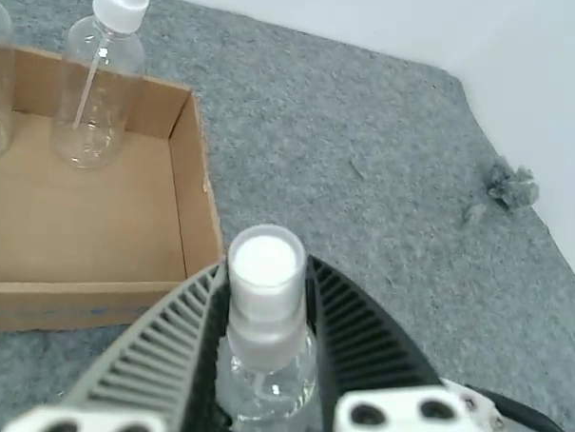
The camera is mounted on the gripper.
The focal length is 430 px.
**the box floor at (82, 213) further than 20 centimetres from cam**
Yes.

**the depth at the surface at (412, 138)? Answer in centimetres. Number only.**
55.8

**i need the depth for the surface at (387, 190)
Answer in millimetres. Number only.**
465

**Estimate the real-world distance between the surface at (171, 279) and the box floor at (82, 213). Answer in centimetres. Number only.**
7.0

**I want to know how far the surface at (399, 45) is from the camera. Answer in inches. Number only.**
25.8

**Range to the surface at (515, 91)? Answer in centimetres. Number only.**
65.5

